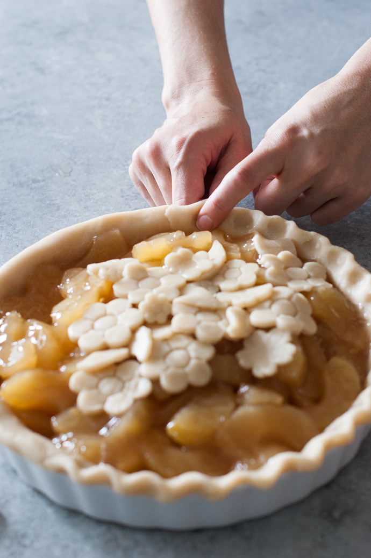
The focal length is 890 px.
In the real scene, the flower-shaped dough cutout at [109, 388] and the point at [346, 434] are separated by 0.150 meters, point to point.
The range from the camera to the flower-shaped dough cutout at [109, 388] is 0.565 meters.
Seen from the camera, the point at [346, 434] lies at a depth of 0.548 meters.
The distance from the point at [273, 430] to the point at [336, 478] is 0.069 meters.
